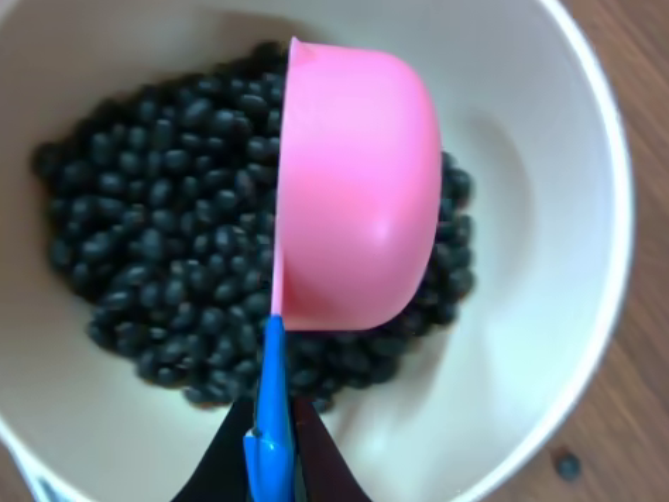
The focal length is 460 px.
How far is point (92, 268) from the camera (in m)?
0.15
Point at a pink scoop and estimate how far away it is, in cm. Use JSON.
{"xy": [357, 193], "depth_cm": 10.1}
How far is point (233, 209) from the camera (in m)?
0.15
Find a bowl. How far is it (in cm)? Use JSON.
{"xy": [534, 347], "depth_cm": 11.6}
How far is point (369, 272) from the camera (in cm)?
10.5
